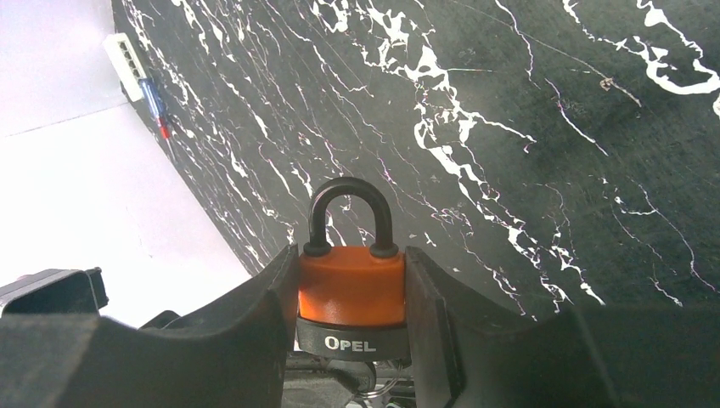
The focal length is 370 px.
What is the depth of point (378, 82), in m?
0.29
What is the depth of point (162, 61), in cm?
55.1
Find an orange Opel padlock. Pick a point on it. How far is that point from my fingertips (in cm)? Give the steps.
Where the fingertips would meet: pixel (356, 255), depth ≈ 14.9 cm
Orange Opel padlock: pixel (351, 319), depth ≈ 14.2 cm
Forward = object depth - fingertip depth = 14.2 - 14.9 = -0.7 cm
Right of the fingertips ≈ -0.2 cm
Down from the fingertips ≈ 2.4 cm
Distance = sqrt(forward^2 + right^2 + down^2) = sqrt((-0.7)^2 + (-0.2)^2 + 2.4^2) = 2.5 cm
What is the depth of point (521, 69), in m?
0.21
